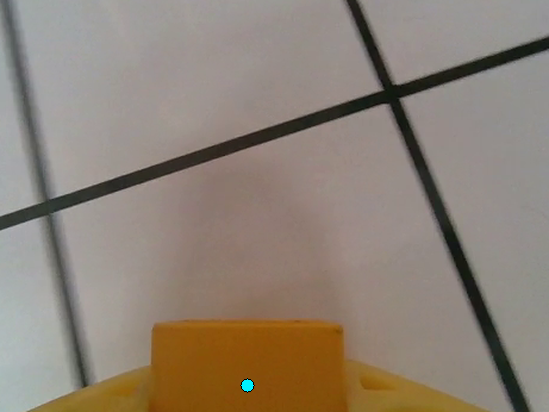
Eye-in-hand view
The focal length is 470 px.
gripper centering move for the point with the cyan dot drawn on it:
right 0.0 in, up 0.5 in
